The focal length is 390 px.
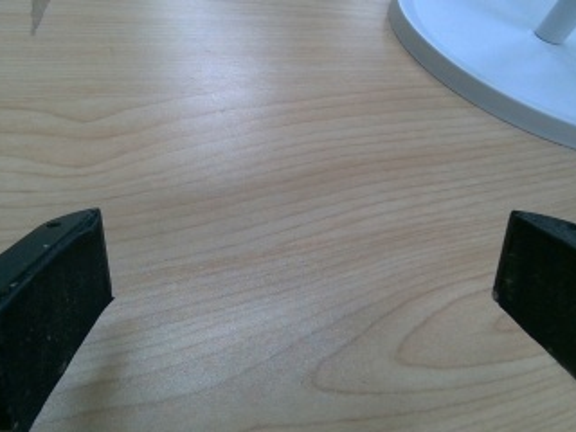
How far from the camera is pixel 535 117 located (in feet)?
0.675

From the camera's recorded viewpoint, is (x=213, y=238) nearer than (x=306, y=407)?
No

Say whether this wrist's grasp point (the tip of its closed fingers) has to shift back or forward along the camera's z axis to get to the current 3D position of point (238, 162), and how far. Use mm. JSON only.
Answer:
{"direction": "forward", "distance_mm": 41}

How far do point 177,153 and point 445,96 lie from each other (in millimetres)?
151

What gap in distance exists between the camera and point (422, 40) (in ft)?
0.752

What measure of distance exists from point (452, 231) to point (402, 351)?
58 millimetres

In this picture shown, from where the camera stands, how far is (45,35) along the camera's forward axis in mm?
178

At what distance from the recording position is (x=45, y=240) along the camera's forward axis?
0.069m

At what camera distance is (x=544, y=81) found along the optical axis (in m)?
0.227

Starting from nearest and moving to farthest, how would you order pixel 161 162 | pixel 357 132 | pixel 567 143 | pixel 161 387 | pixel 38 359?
pixel 38 359 < pixel 161 387 < pixel 161 162 < pixel 357 132 < pixel 567 143

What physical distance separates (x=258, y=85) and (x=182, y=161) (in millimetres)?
63

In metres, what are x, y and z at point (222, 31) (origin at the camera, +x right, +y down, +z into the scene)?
(-0.036, -0.101, 0.211)

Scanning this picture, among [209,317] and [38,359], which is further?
[209,317]

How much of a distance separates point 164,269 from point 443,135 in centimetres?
14.6

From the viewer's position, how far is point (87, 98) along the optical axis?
158 mm

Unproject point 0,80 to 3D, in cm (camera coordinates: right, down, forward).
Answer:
(-12.0, -5.7, 15.4)

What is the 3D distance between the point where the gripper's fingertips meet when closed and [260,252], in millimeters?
24

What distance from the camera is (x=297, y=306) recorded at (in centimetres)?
12.1

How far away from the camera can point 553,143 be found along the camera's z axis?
8.26 inches

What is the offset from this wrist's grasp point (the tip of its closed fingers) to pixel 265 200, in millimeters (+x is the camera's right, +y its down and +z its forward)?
(-11, -8, 33)

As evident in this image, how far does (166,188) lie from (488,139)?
0.158m

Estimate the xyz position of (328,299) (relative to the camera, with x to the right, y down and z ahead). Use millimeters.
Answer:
(13, 27, 126)

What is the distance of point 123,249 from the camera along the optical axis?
0.394ft

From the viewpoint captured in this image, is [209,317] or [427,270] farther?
[427,270]

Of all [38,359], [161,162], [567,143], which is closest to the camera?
[38,359]

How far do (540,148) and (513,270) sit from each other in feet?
0.493

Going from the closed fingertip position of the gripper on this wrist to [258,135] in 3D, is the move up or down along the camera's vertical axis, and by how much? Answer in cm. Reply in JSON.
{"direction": "up", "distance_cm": 3.6}
